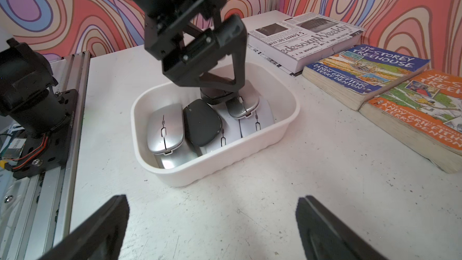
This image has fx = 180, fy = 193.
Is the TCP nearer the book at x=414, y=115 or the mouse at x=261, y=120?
The nearer one: the mouse.

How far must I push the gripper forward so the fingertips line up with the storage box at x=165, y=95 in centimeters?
It's 24.6 cm.

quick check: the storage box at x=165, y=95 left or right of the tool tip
Looks like left.

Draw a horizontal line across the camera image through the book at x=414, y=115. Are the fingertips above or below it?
In the camera image, the fingertips are below the book at x=414, y=115.

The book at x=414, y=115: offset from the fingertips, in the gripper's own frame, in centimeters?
The hand-frame displacement from the fingertips to the book at x=414, y=115 is 31.4 cm right, 4.9 cm down and 18.2 cm forward.

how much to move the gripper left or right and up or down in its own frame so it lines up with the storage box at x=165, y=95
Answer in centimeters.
Move 9.8 cm left and 4.5 cm down.

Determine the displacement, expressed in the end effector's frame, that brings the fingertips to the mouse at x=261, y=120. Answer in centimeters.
The gripper should go 7.5 cm right, 6.4 cm down and 19.2 cm forward.

